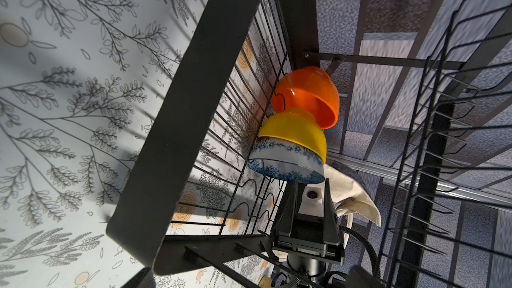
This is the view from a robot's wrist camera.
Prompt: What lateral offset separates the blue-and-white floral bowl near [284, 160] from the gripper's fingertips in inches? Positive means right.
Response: 1.7

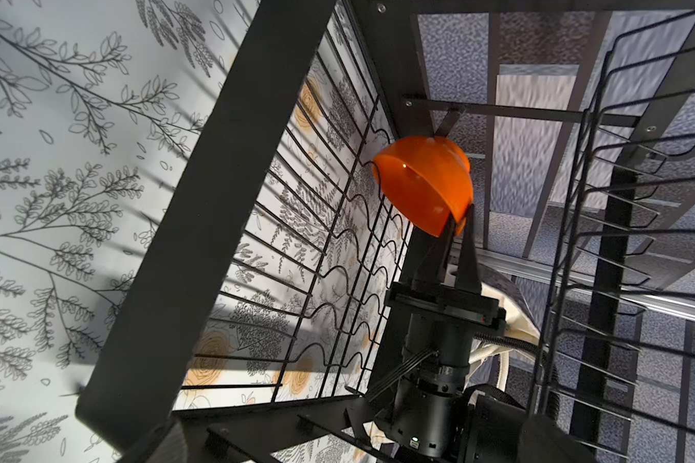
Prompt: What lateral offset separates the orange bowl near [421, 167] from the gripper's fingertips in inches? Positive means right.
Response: 2.4

